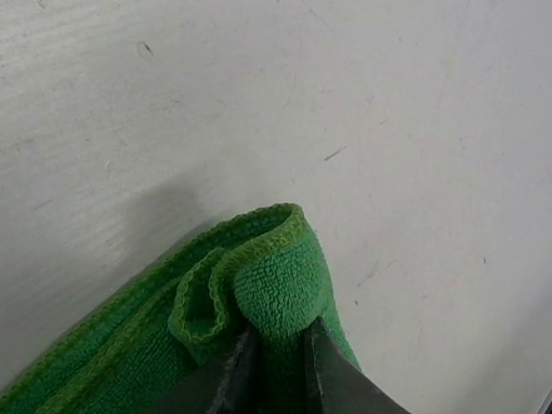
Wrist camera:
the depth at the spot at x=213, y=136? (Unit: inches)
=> About 6.5 in from the camera.
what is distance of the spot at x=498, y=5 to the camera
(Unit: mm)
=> Maybe 273 mm.
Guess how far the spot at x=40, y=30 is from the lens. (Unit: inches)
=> Close to 5.2 in.
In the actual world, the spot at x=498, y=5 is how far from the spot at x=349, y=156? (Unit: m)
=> Around 0.149 m.
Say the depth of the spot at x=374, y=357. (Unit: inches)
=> Somewhere near 8.9 in.
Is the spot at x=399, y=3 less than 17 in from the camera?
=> yes
